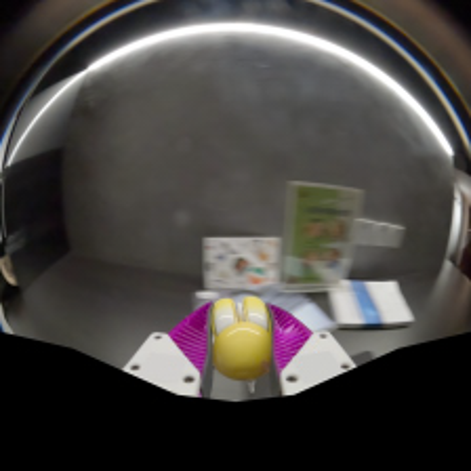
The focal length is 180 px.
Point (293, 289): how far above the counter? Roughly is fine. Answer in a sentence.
It's 0 centimetres up.
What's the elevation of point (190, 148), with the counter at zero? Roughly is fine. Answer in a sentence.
It's 39 centimetres up.
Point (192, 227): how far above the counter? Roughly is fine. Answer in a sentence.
Its height is 16 centimetres.
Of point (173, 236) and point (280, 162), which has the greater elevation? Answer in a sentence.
It's point (280, 162).
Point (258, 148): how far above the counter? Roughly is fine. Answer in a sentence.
Its height is 39 centimetres.
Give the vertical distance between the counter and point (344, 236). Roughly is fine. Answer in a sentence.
It's 17 centimetres up.
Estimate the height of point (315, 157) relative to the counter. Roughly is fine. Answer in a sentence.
It's 39 centimetres up.
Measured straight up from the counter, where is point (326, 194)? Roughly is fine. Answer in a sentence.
It's 29 centimetres up.
